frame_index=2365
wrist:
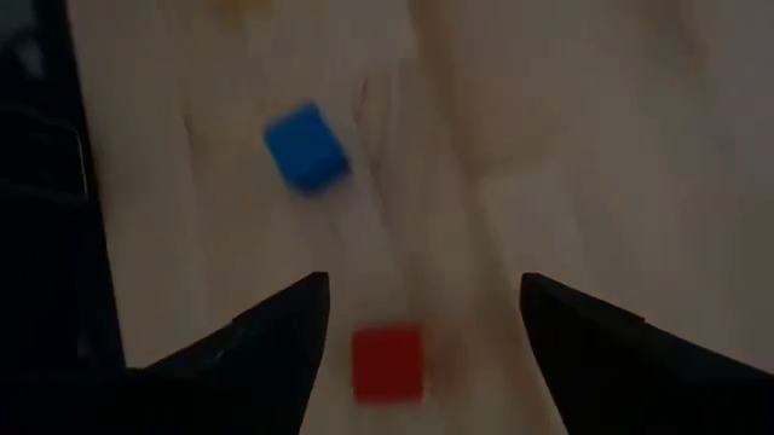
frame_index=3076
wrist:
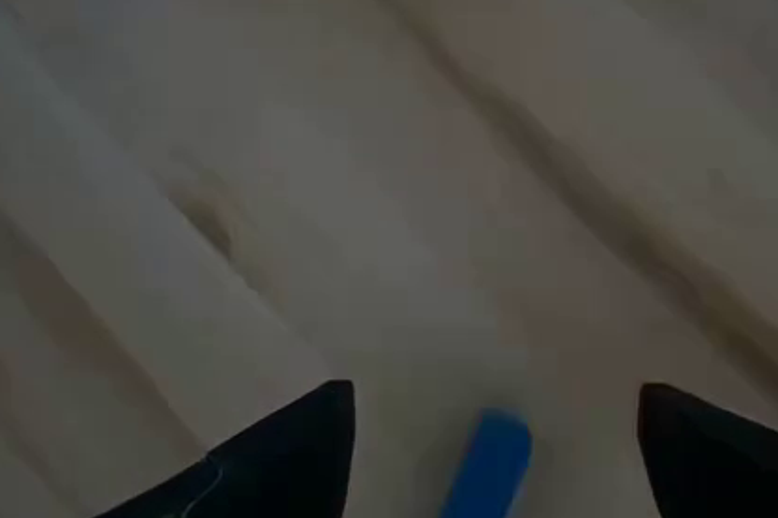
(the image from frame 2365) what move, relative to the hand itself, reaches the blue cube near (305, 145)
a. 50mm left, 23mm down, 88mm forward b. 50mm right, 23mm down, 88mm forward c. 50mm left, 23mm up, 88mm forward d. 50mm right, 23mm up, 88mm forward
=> c.
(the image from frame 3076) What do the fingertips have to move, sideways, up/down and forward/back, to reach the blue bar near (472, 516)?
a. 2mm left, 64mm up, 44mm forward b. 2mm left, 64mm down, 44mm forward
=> b.
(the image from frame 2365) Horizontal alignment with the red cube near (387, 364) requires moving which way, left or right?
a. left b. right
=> a.
